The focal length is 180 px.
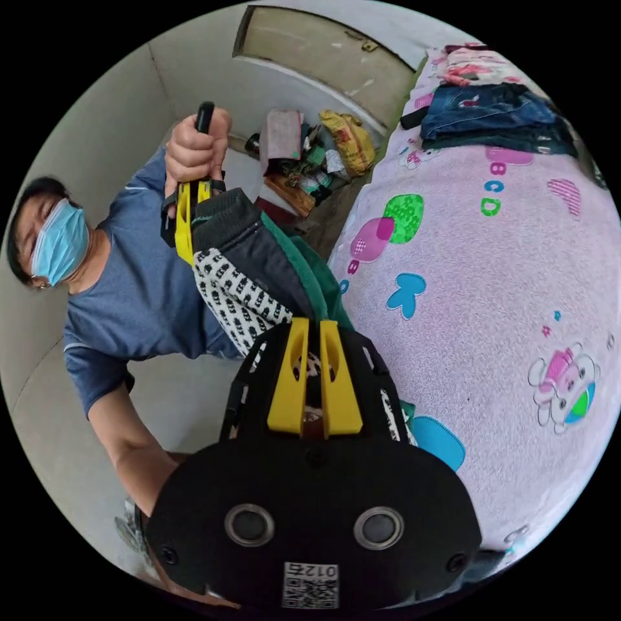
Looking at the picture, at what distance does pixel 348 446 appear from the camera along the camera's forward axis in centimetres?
4.7

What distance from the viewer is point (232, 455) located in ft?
0.140

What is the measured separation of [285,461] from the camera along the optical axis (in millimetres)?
43

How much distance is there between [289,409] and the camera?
0.063m

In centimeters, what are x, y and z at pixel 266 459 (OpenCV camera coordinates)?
(-1.3, 4.2, 4.3)

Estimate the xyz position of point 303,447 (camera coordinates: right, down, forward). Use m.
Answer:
(-0.003, 0.040, 0.047)

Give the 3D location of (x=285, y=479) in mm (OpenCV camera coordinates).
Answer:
(-7, 45, 38)

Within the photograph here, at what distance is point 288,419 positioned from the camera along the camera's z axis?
6.1cm

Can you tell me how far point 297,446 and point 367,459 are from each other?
22mm

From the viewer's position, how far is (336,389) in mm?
72

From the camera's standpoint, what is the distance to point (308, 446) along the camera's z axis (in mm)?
47

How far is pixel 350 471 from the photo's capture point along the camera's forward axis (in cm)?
4.0

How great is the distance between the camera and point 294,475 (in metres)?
0.039
